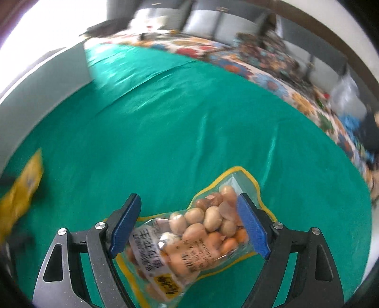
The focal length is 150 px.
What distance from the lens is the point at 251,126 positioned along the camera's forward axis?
20.0 cm

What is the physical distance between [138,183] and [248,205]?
101mm

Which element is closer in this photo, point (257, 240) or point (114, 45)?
point (257, 240)

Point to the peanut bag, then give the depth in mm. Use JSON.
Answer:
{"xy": [197, 234], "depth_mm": 95}

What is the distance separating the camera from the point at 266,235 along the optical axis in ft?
0.20

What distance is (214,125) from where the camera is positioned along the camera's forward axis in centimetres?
19.0

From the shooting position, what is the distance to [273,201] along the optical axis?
139 mm

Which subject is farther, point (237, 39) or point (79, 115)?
point (237, 39)

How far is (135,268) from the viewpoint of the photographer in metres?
0.08

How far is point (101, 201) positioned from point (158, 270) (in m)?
0.09

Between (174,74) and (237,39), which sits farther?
(237,39)

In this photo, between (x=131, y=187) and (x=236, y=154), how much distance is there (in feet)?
0.40

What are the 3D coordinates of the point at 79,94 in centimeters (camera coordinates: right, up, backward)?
(-21.1, 12.4, -20.9)

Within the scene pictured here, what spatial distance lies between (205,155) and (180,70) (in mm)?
215

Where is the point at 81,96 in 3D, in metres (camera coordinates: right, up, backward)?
(-0.199, 0.115, -0.206)

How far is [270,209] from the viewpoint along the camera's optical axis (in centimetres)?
13.3

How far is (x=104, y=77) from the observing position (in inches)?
9.57

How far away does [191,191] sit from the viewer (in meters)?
0.14
